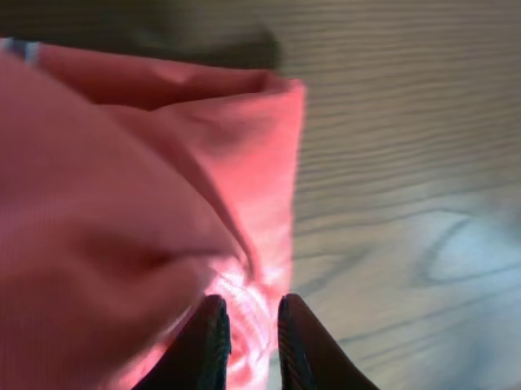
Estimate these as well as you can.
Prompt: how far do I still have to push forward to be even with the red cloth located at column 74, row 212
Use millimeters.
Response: Approx. 41 millimeters

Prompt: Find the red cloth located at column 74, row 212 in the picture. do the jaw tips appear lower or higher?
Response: Lower

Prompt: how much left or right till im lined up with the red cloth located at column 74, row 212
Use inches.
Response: 2.4 inches left

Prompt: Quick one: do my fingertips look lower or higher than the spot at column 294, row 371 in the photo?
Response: Higher

